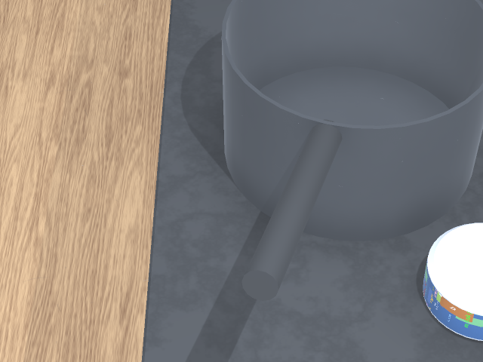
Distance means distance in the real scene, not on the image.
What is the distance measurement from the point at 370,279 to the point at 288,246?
0.18m

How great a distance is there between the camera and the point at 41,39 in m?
2.21

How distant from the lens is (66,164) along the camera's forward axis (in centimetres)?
200.5

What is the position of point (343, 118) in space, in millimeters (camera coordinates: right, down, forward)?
(81, -49, 1058)

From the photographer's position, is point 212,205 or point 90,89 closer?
point 212,205

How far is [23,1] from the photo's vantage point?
2.28m

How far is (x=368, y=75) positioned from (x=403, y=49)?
39mm

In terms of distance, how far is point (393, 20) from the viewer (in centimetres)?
106.1

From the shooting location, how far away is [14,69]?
215.7 centimetres

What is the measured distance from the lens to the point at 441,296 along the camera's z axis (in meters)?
0.90

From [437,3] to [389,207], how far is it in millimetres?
180

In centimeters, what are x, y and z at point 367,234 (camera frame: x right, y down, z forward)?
(9.1, 3.9, 96.6)

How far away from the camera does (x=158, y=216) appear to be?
986 millimetres

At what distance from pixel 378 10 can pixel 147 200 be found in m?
0.94

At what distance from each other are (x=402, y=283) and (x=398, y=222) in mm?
47

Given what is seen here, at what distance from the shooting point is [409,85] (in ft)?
3.57

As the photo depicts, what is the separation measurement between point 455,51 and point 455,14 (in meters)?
0.03

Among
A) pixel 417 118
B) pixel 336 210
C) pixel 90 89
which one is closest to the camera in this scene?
pixel 336 210

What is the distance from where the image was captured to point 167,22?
2248mm

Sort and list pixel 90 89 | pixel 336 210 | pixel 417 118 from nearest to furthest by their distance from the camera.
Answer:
1. pixel 336 210
2. pixel 417 118
3. pixel 90 89

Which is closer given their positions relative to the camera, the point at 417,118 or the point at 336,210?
the point at 336,210

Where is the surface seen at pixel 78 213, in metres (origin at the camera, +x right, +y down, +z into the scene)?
(-0.236, 0.048, 1.934)
